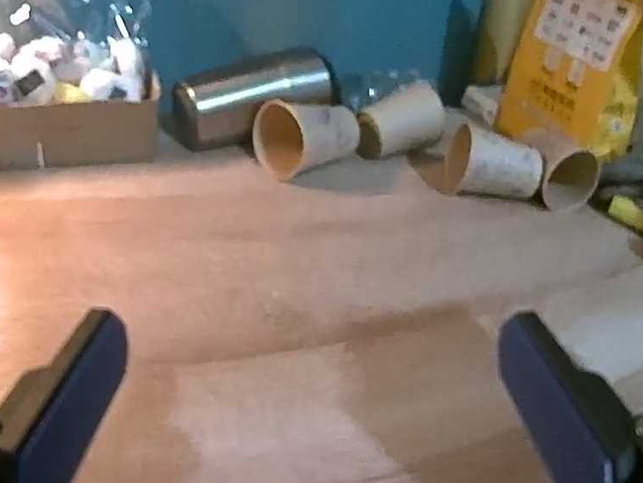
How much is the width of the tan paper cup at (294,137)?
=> 60 millimetres
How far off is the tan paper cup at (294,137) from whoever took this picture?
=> 492 millimetres
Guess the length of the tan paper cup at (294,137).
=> 100 millimetres
